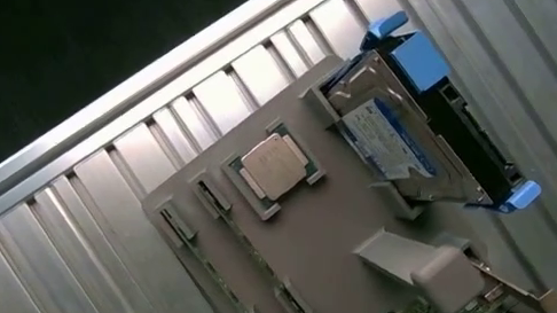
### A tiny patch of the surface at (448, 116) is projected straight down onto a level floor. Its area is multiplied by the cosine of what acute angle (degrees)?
1 deg

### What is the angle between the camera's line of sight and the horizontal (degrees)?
83 deg

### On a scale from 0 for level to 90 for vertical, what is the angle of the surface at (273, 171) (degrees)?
1 deg

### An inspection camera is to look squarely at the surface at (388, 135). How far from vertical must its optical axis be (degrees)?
89 deg

